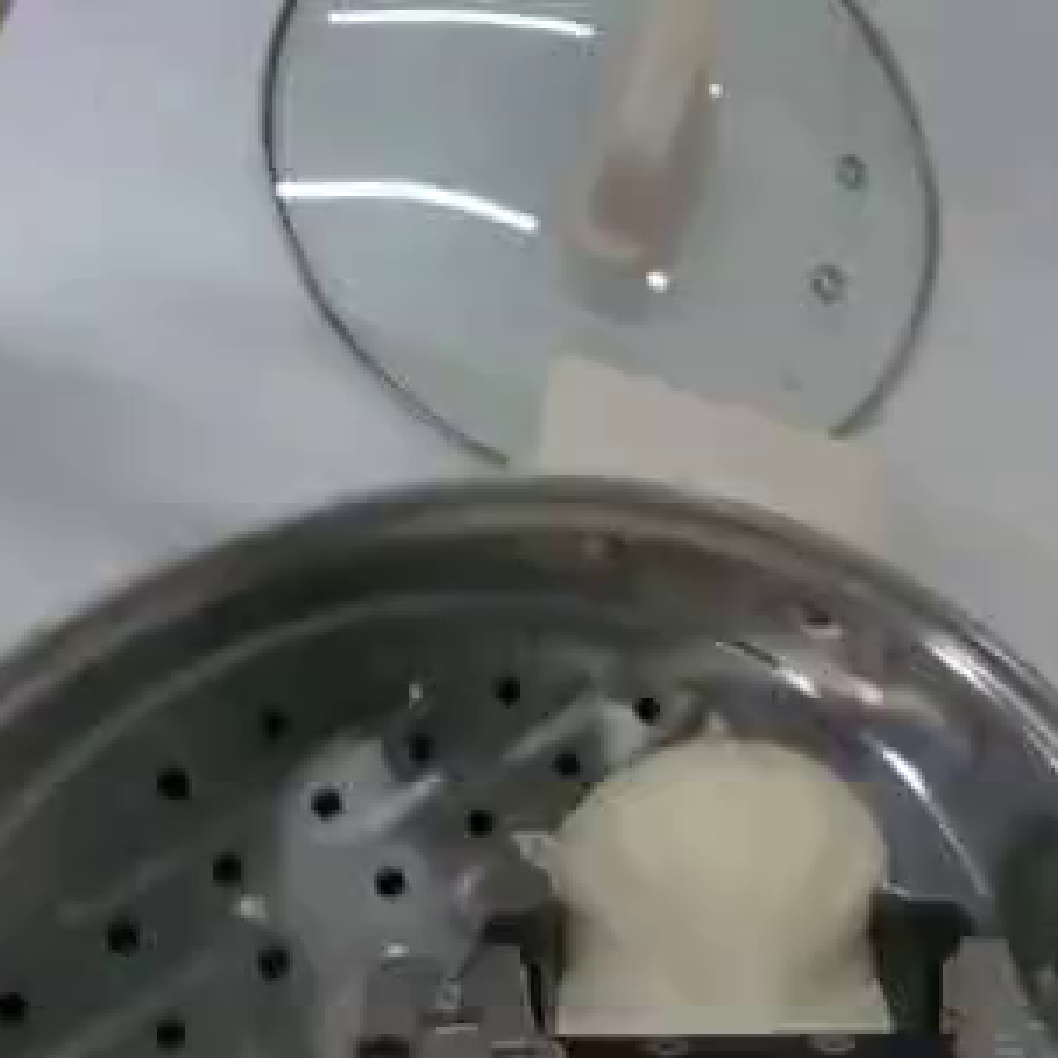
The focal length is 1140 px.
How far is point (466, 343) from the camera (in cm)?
44.6
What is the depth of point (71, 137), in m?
0.421
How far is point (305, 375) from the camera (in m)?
0.428
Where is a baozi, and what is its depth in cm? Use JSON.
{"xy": [721, 874], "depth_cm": 18.7}
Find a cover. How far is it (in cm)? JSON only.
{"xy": [595, 214], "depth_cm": 43.2}
